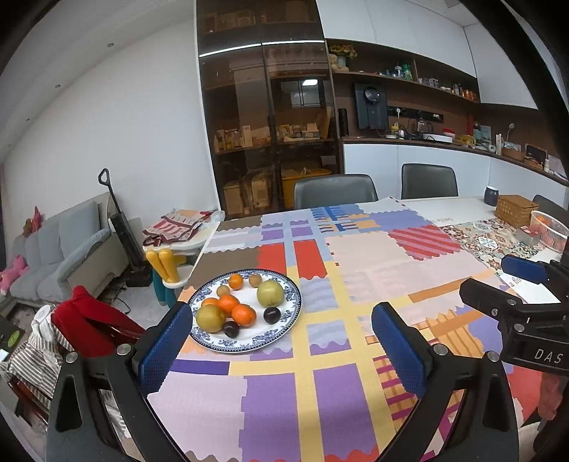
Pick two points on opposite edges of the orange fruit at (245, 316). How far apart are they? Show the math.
True span ≈ 3.9 cm
Endpoints: (234, 307), (253, 323)
Span in the image = sqrt((253 - 234)^2 + (323 - 307)^2) = 25 px
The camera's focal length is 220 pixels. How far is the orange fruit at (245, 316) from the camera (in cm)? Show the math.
Depth = focal length * true span / span in the image = 220 * 3.9 / 25 = 34.3 cm
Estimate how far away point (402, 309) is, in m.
0.326
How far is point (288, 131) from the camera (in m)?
1.342
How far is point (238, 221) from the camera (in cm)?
80.6
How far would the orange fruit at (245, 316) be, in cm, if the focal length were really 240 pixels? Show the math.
Depth = focal length * true span / span in the image = 240 * 3.9 / 25 = 37.4 cm
